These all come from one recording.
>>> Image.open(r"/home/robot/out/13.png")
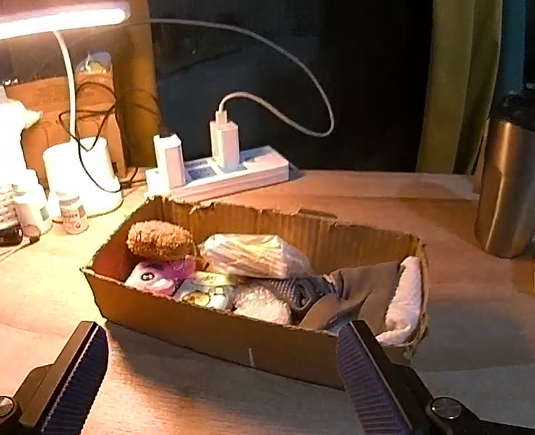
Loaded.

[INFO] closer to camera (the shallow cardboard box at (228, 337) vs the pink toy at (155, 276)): the shallow cardboard box
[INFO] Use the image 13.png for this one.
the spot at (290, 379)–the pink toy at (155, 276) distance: 13.9 centimetres
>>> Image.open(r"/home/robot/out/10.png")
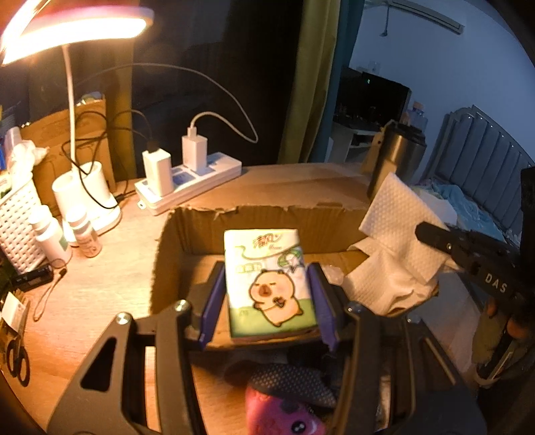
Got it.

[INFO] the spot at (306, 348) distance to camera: 15.2 centimetres
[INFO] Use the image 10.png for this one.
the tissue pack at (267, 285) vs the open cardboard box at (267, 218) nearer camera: the tissue pack
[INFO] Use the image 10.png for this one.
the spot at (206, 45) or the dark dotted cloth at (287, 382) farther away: the spot at (206, 45)
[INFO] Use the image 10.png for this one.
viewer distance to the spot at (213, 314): 8.4 centimetres
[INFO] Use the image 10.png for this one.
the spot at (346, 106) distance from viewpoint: 134.5 centimetres
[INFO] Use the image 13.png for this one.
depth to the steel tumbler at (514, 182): 35.8 centimetres
